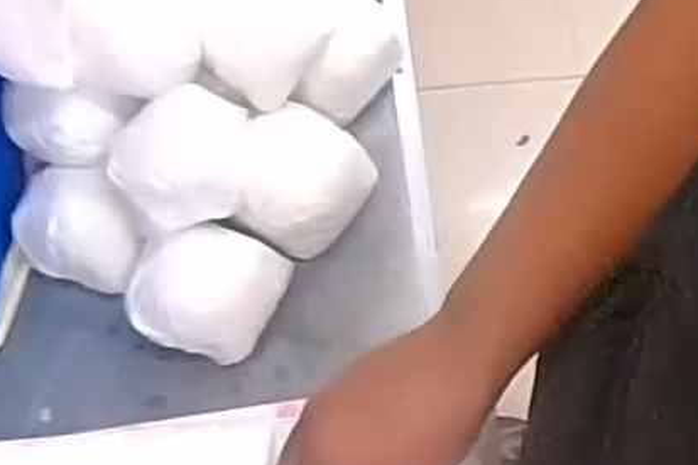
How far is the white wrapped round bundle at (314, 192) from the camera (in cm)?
58.3
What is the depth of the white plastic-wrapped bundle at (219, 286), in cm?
55.0
